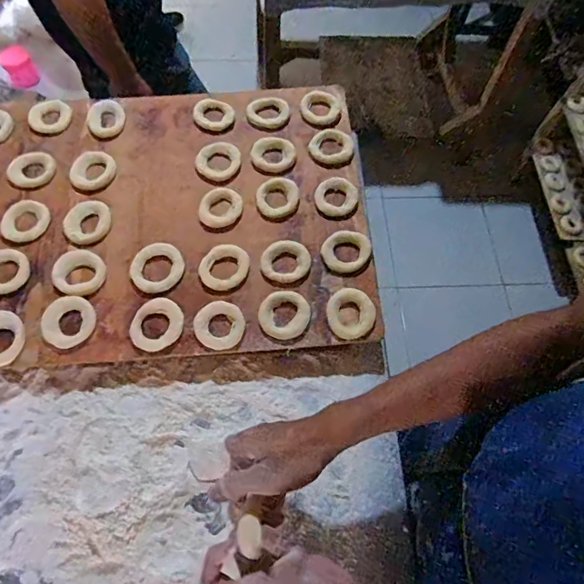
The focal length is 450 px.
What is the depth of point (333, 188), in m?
0.60
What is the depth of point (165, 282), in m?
0.57
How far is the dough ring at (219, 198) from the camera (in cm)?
61.8
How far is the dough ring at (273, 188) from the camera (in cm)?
61.6
